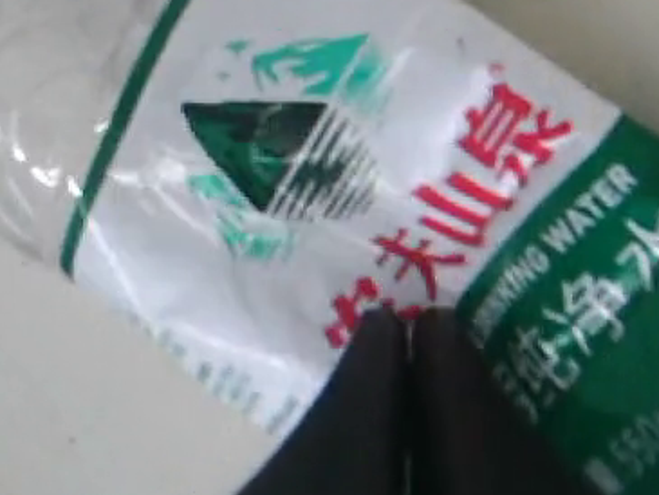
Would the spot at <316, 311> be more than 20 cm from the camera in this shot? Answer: No.
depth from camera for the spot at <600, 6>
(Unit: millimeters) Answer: Approximately 123 mm.
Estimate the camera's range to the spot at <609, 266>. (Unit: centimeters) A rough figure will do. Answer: Roughly 10 cm.
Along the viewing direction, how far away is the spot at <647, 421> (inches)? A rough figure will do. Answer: Roughly 4 in.
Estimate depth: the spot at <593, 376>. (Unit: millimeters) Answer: About 105 mm from the camera.
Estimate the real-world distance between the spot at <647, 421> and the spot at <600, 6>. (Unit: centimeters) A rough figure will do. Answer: Somewhere around 6 cm.
